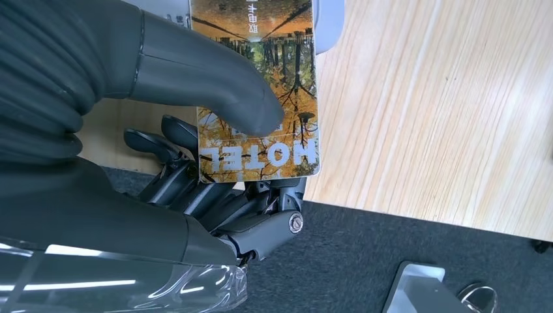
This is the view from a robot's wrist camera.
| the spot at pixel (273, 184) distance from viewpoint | 136 mm |
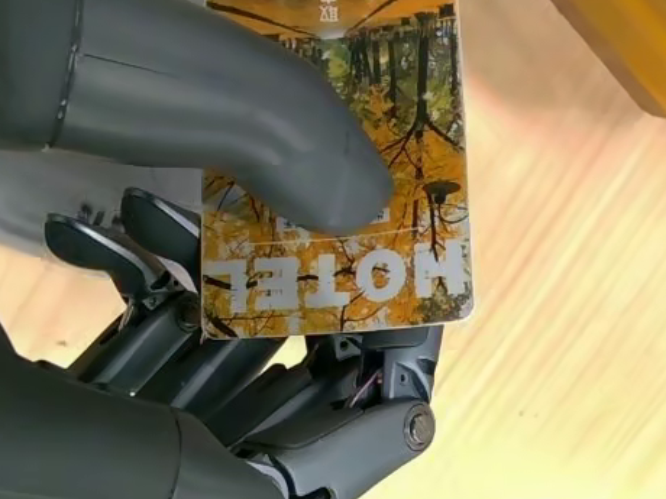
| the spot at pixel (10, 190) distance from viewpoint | 200 mm |
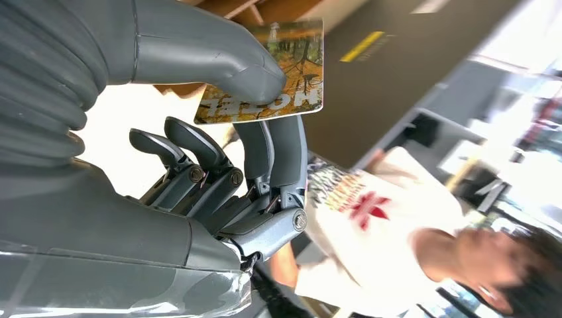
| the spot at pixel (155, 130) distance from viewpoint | 379 mm |
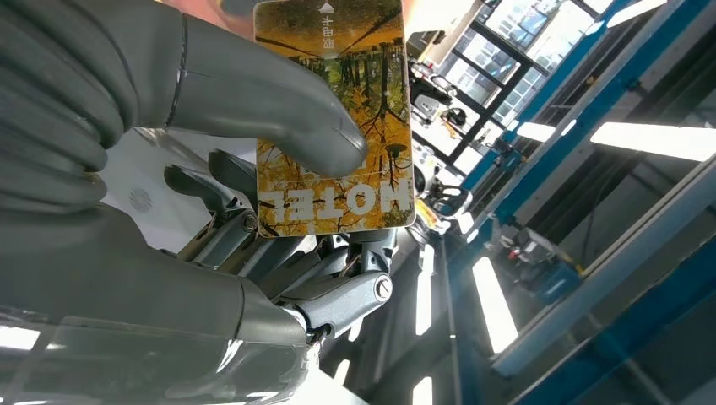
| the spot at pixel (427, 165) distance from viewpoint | 1885 mm |
